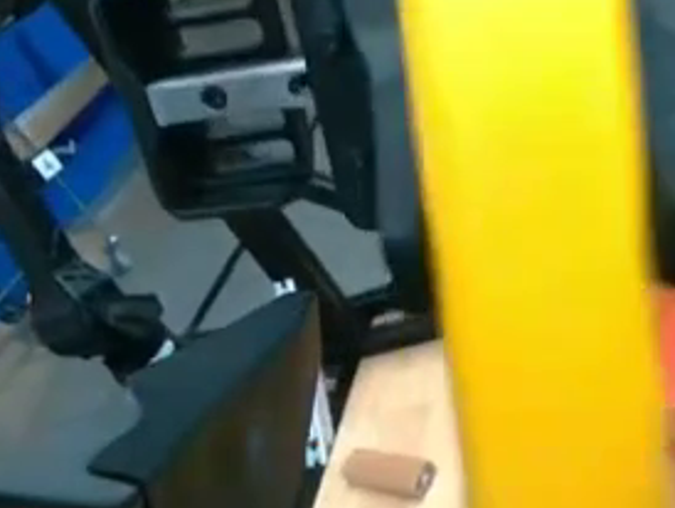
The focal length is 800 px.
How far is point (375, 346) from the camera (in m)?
0.71
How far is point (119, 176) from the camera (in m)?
4.06
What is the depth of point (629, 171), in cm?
8.6
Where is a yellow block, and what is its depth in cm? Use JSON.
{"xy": [523, 60], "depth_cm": 8.4}
